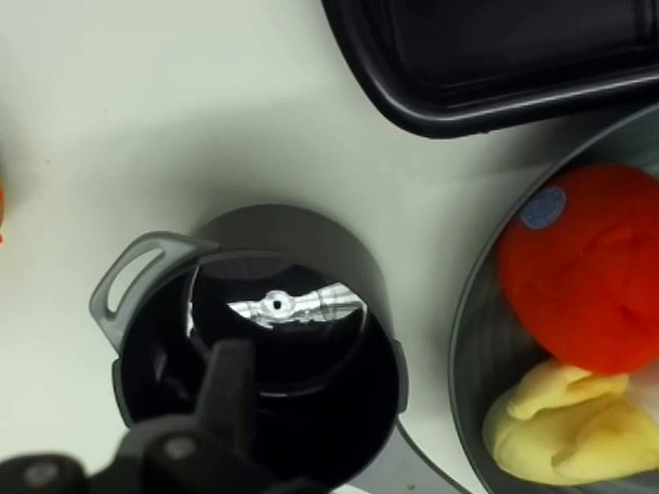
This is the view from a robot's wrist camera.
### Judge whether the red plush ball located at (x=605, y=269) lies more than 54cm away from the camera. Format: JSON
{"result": false}

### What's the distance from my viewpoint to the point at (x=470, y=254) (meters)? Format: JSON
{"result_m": 0.374}

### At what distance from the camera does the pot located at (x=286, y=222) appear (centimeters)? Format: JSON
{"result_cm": 33.9}

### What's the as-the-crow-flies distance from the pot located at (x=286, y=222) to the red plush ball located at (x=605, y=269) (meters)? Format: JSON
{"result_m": 0.129}

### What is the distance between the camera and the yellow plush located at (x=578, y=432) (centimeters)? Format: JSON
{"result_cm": 33.3}

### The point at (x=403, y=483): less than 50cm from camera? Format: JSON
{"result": true}

